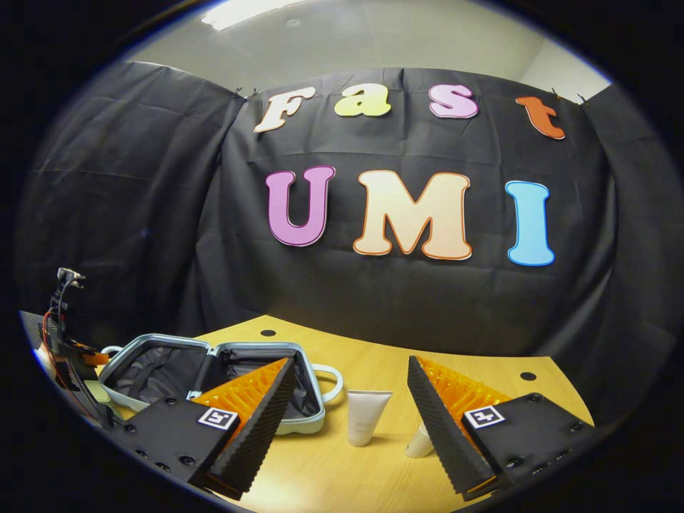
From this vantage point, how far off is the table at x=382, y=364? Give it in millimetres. about 562 mm
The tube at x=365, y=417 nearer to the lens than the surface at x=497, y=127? yep
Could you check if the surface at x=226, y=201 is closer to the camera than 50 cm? nope
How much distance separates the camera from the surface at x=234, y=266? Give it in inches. about 36.8 in
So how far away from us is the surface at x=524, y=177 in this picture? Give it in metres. about 0.524 m
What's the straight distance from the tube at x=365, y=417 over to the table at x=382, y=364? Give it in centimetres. about 32.8 cm
